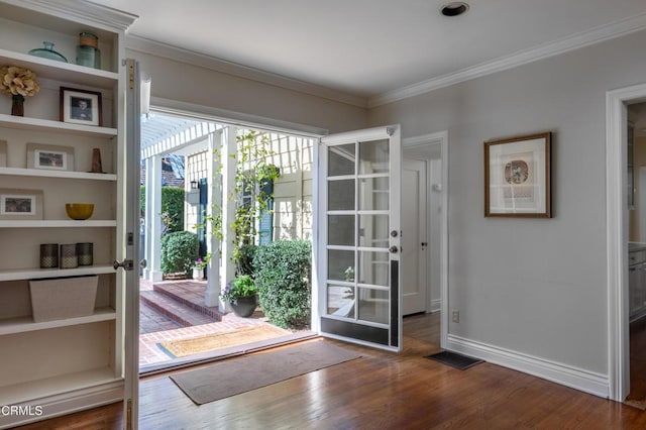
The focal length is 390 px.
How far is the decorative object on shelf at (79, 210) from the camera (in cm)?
253.1
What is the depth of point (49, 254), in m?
2.492
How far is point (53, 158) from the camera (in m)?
2.555
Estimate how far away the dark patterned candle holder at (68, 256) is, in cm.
250.8
